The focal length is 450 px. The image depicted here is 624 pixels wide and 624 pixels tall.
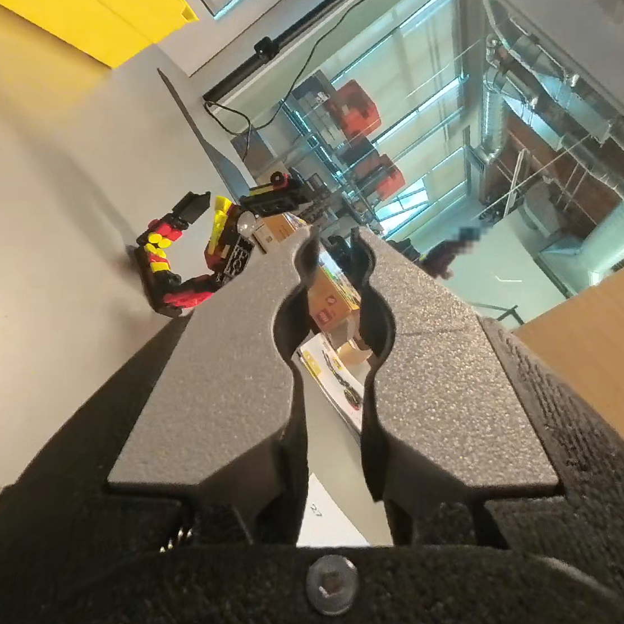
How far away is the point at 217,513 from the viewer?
6.4cm

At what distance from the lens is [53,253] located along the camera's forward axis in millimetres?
217

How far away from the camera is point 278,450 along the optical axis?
0.073 metres

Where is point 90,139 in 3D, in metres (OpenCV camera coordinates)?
(-0.157, -0.125, 0.321)

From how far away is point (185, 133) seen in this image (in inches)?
22.13

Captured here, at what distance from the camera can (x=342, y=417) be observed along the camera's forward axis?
0.422 m

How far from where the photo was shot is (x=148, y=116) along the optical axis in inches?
18.65

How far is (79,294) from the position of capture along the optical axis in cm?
21.7

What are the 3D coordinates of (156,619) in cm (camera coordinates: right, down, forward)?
(-1.6, 3.2, 5.2)

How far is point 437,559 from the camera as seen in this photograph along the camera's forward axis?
54mm

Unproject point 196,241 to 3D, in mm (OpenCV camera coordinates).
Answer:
(-95, -62, 377)

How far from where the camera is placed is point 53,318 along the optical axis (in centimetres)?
19.4
